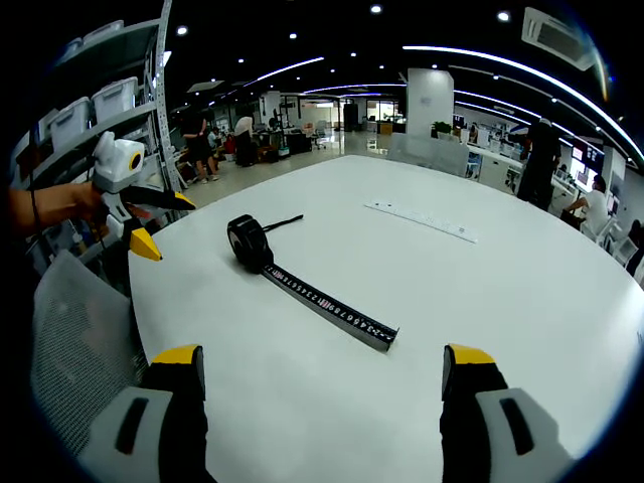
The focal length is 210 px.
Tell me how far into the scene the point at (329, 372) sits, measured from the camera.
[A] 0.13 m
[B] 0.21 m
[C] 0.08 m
[B] 0.21 m
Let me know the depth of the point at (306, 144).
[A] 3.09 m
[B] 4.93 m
[B] 4.93 m
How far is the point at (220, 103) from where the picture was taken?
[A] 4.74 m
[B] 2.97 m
[A] 4.74 m
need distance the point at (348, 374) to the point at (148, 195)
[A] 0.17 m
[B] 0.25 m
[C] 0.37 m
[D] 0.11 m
[C] 0.37 m
